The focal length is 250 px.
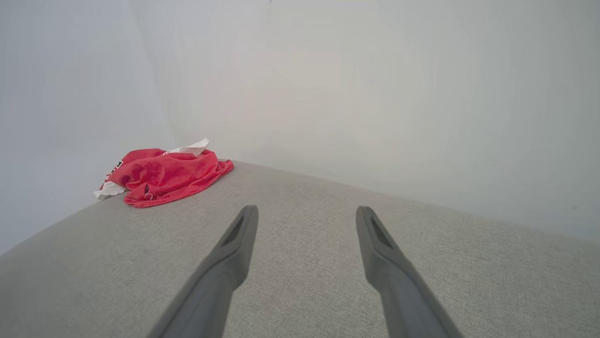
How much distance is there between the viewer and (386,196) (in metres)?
0.428

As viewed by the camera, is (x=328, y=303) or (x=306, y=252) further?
(x=306, y=252)

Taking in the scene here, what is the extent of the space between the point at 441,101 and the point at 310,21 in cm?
32.2

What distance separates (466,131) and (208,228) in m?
0.500

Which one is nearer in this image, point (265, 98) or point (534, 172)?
point (534, 172)

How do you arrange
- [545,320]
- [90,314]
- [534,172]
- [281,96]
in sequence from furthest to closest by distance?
1. [281,96]
2. [534,172]
3. [90,314]
4. [545,320]

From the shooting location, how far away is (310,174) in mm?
725

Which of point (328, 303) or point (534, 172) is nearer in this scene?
point (328, 303)

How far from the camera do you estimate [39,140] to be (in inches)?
26.93

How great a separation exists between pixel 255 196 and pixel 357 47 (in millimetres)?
369

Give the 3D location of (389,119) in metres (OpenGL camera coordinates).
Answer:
(0.197, 0.109, -0.550)

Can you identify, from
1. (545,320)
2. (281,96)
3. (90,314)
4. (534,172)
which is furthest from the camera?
(281,96)

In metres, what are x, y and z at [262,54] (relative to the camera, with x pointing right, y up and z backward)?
(-0.096, 0.294, -0.644)

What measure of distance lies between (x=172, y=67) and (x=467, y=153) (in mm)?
898

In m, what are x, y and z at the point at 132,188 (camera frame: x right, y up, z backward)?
(-0.309, -0.037, -0.466)

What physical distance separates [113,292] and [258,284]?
17.8 cm

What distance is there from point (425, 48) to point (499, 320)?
441 millimetres

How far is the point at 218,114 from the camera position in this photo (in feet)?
2.709

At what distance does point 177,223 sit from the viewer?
39.2 cm

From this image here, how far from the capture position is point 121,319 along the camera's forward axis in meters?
0.260

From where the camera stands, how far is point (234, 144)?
846mm

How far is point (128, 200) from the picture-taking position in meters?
0.461

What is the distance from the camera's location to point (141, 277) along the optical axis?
12.00 inches
